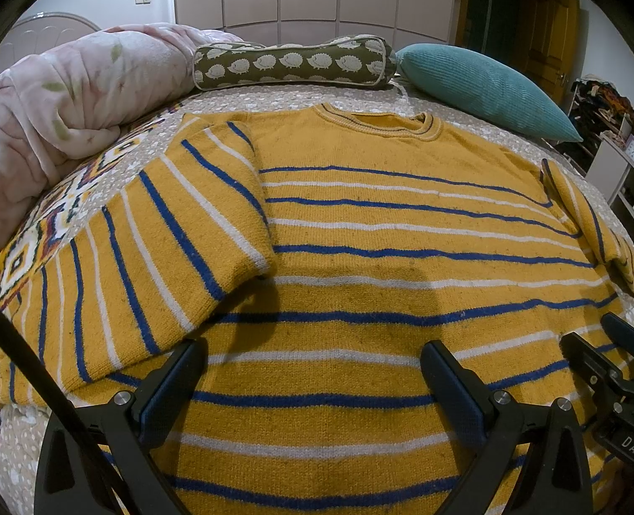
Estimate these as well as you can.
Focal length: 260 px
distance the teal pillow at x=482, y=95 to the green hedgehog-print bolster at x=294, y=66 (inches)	14.5
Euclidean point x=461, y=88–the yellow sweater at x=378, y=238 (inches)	16.9
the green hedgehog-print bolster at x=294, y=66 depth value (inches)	15.8
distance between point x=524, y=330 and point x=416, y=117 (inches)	11.9
